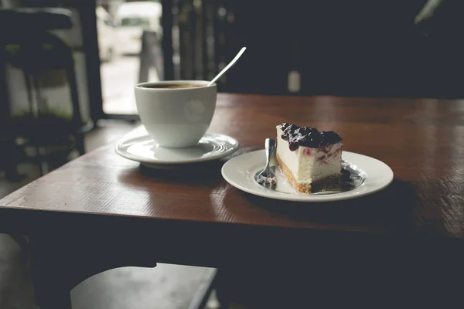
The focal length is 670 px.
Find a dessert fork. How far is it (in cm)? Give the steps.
Location: (267, 171)
Opposite edges: (266, 187), (271, 138)
Size in the image = √((271 - 266)² + (187 - 138)²) = 49 px
Physical size ≈ 5.3 cm
Distance from the camera = focal length · physical size / size in the image = 670 · 5.3 / 49 = 72.5 cm
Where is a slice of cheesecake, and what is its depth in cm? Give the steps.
Location: (309, 157)
Opposite edges: (278, 125), (338, 186)
Size in the image = √((338 - 278)² + (186 - 125)²) = 86 px
Physical size ≈ 8.9 cm
Distance from the camera = focal length · physical size / size in the image = 670 · 8.9 / 86 = 69.3 cm
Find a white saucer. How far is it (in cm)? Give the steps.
Location: (284, 191)
Opposite edges: (223, 175), (391, 180)
Size in the image = √((391 - 223)² + (180 - 175)²) = 168 px
Physical size ≈ 17.7 cm
Distance from the camera = focal length · physical size / size in the image = 670 · 17.7 / 168 = 70.6 cm
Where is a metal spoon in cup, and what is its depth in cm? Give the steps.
Location: (227, 66)
Opposite edges: (209, 85), (246, 48)
Size in the image = √((246 - 209)² + (85 - 48)²) = 52 px
Physical size ≈ 6.4 cm
Distance from the camera = focal length · physical size / size in the image = 670 · 6.4 / 52 = 82.5 cm
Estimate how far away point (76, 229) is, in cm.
65.6
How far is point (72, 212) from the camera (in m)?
0.651
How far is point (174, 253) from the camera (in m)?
0.648
